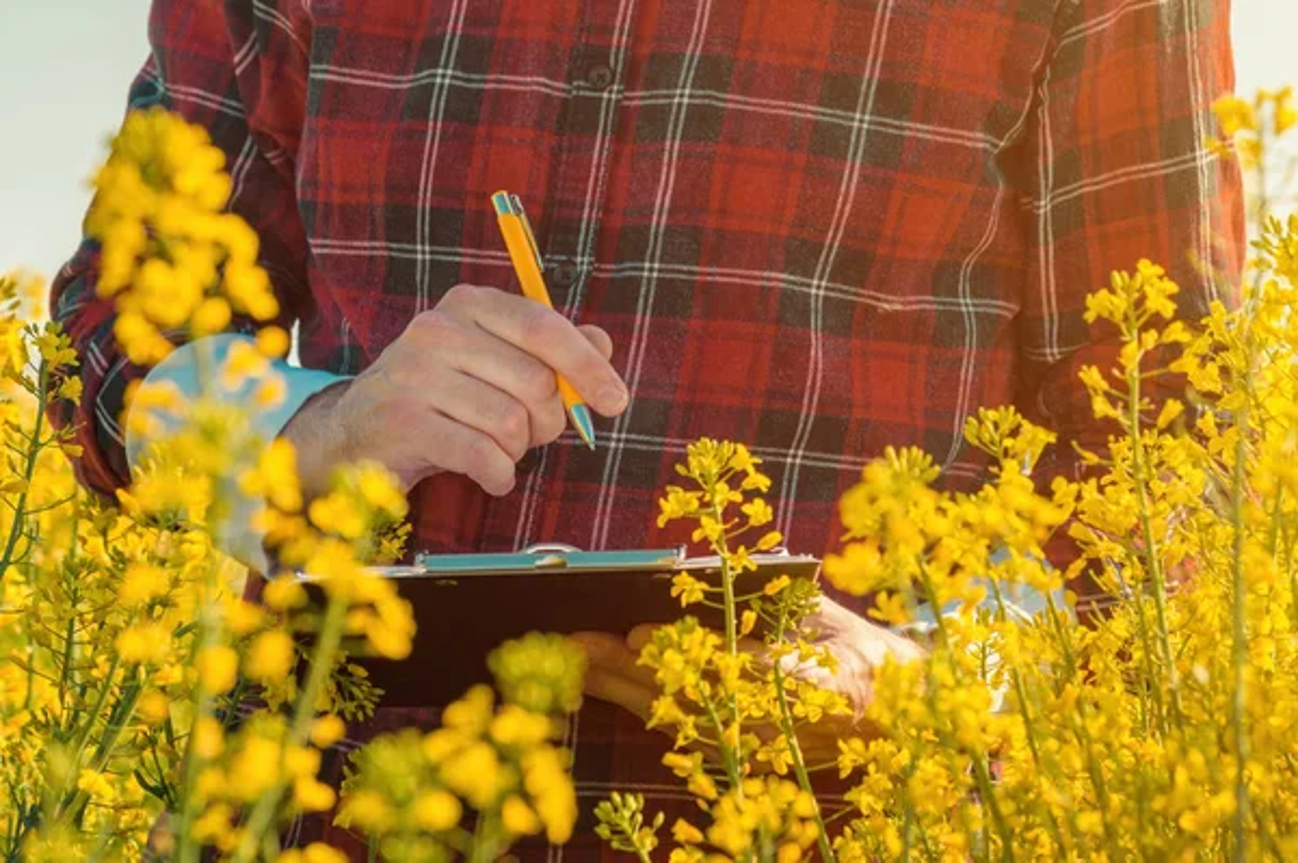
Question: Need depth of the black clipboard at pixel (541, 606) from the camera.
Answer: 1.16 meters

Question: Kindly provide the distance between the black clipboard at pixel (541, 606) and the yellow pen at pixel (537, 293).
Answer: 0.20 meters

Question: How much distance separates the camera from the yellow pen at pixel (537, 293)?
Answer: 1.29 meters

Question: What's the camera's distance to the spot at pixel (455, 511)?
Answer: 1.44 meters

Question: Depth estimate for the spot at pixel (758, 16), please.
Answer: 1.50 meters

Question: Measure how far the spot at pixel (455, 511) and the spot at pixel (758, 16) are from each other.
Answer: 0.35 meters

